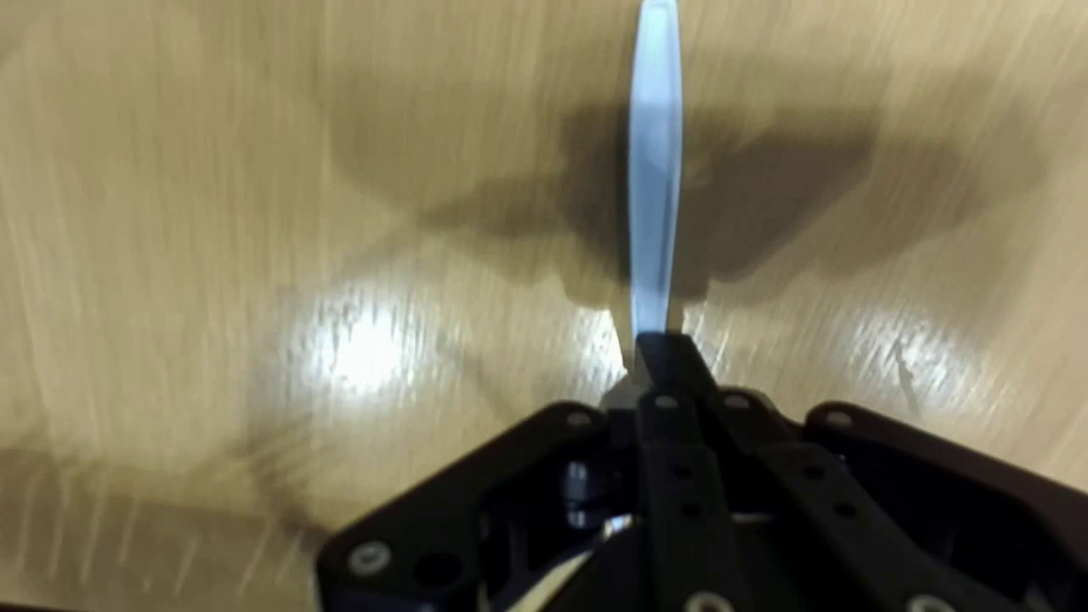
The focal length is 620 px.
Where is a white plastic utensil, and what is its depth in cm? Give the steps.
Position in the image: (655, 170)
Endpoints: (627, 170), (681, 170)
Span in the image = 681 - 627 = 54 px
Physical span ≈ 1.3 cm
Depth = focal length · physical span / span in the image = 620 · 1.3 / 54 = 14.9 cm
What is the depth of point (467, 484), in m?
0.10
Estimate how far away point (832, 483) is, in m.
0.09
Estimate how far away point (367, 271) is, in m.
0.16
